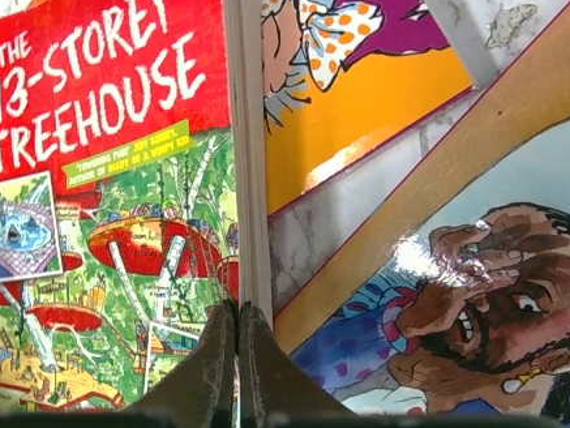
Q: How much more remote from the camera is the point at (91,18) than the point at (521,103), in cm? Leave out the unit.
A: 3.6
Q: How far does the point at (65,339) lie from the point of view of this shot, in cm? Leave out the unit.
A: 17.5
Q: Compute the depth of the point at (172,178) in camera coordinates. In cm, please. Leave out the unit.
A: 15.4
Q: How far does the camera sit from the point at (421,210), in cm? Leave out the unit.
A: 14.5
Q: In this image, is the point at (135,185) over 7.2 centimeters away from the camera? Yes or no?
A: Yes
